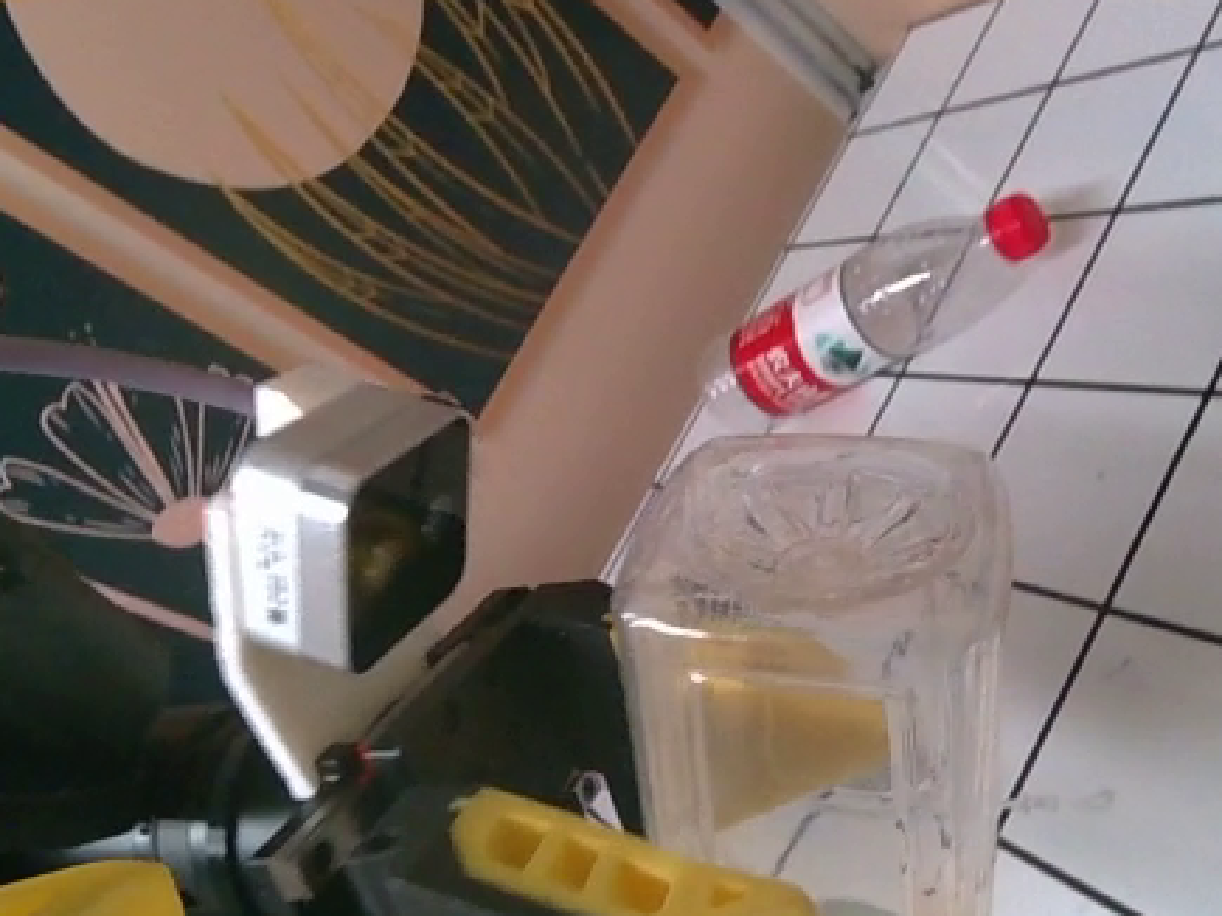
Q1. Would a gripper entering from the right border of the photo reach the bottle @ (922,282) sooner than one entering from the left border?
A1. yes

Q2. Sliding the camera sideways to centre the bottle @ (922,282), which way should it move, right or left?
A2. right

